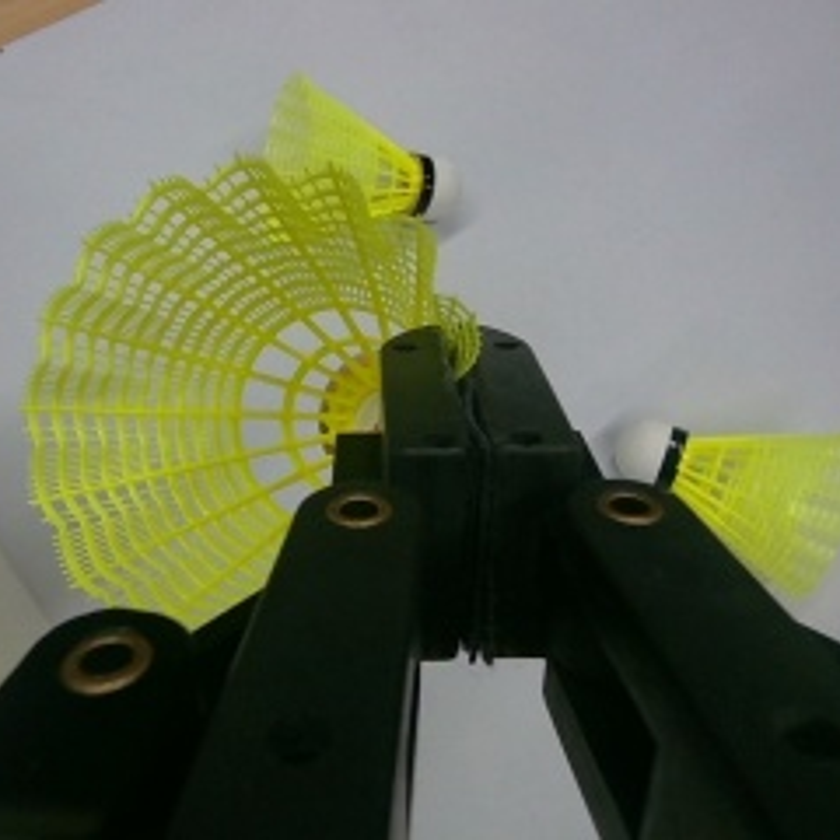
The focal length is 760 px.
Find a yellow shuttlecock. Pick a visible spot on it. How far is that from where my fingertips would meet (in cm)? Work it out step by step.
Where the fingertips would meet: pixel (429, 387), depth ≈ 10.8 cm
Yellow shuttlecock: pixel (320, 134), depth ≈ 28.1 cm
Forward = object depth − fingertip depth = 28.1 − 10.8 = 17.3 cm
Right of the fingertips ≈ -3.3 cm
Down from the fingertips ≈ -10.1 cm
Straight-line distance = √(forward² + right² + down²) = √(17.3² + (-3.3)² + (-10.1)²) = 20.3 cm
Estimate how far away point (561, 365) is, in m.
0.32
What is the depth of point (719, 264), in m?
0.35
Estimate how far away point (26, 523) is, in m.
0.27
